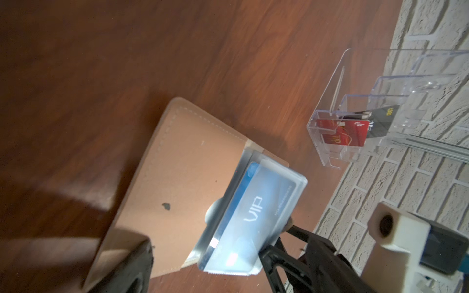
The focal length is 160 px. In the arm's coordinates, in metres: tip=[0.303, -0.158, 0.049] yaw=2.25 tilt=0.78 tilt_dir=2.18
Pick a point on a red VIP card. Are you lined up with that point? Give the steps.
Red VIP card: pixel (350, 133)
Going straight down, the gripper lands at: (205, 218)
Error right in the picture: about 0.215 m
Error up in the picture: about 0.002 m
Picture right, in the arm's axes = (cos(yaw), sin(yaw)) = (cos(2.25), sin(2.25)) = (-0.628, 0.778)
Picture up, in the arm's axes = (-sin(yaw), cos(yaw)) = (-0.778, -0.628)
Move = error right * picture right + error up * picture up = 0.215 * (-0.628, 0.778) + 0.002 * (-0.778, -0.628) = (-0.137, 0.166) m
Target = tip + move = (0.303, -0.158) + (-0.137, 0.166) = (0.166, 0.008) m
Distance to move = sqrt((-0.137)^2 + 0.166^2) = 0.215 m
Lined up (within 0.02 m)? 0.215 >= 0.02, so no
